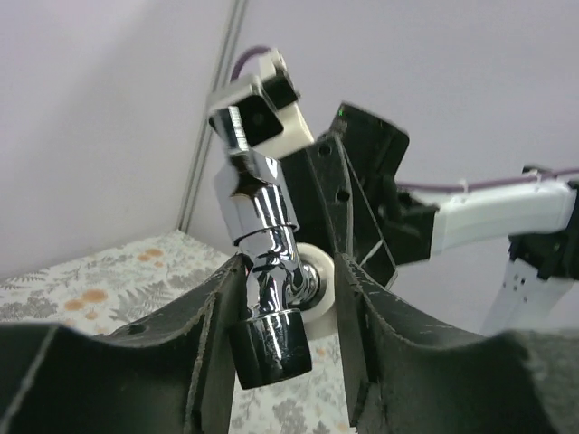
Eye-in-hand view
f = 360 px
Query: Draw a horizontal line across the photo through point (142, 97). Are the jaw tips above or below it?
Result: below
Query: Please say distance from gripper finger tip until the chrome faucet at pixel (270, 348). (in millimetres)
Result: 52 mm
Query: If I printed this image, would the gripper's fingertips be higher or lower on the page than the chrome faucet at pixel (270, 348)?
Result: higher
